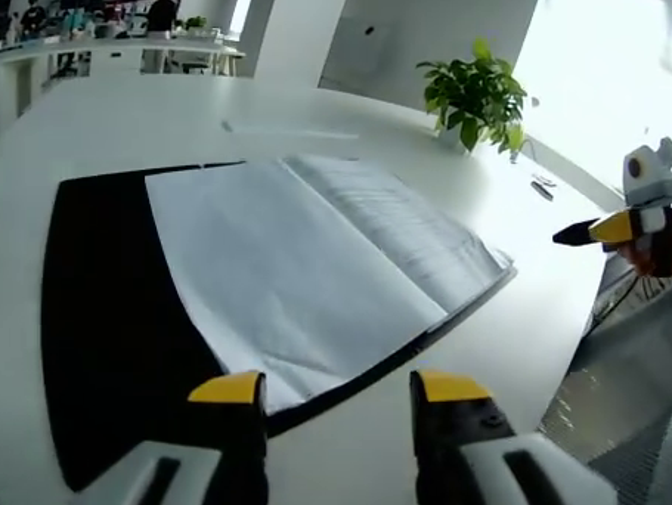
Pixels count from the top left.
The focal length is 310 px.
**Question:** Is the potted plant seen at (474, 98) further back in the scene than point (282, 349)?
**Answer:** yes

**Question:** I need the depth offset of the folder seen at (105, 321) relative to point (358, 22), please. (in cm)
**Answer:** -266.1 centimetres

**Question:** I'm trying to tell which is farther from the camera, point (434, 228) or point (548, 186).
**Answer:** point (548, 186)

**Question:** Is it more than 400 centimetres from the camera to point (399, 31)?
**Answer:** no

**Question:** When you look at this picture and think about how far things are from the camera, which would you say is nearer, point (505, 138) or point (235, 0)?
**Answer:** point (505, 138)

